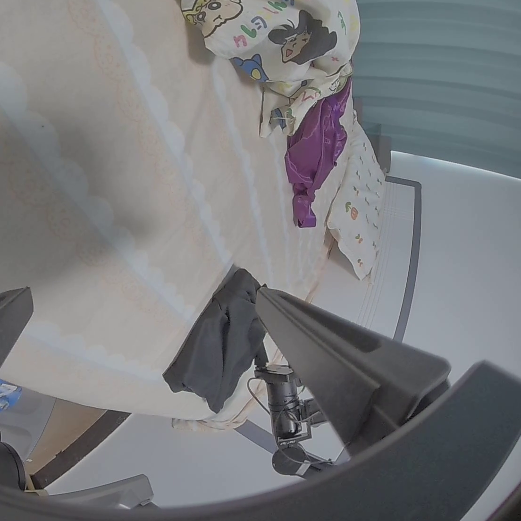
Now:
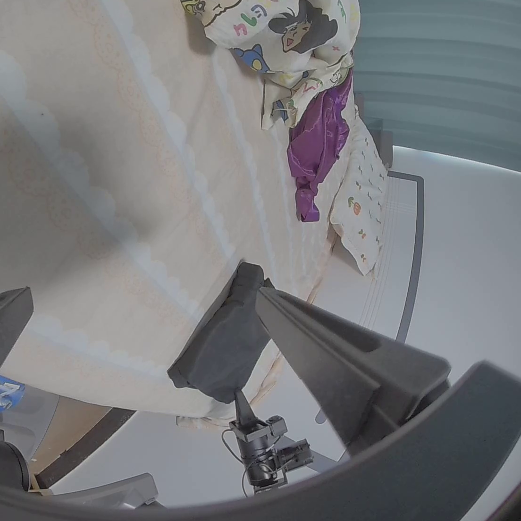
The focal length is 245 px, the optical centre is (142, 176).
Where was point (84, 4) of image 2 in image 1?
[85, 15]
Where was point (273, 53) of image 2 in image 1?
[272, 63]
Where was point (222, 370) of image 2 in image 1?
[218, 372]
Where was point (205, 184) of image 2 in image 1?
[202, 192]
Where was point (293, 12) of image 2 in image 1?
[293, 24]
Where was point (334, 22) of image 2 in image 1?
[334, 34]
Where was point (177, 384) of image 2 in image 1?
[173, 388]
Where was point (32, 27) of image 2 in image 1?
[33, 38]
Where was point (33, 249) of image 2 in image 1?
[33, 257]
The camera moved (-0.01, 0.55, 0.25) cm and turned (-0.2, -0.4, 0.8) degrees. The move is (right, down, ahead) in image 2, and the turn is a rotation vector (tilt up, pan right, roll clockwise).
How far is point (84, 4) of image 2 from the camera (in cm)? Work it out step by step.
In image 1: (85, 15)
Lens distortion: too large to triangulate
Estimated depth ~ 11.5 cm
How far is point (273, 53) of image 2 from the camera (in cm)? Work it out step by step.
In image 1: (272, 63)
Lens distortion: too large to triangulate
Estimated depth ~ 17.7 cm
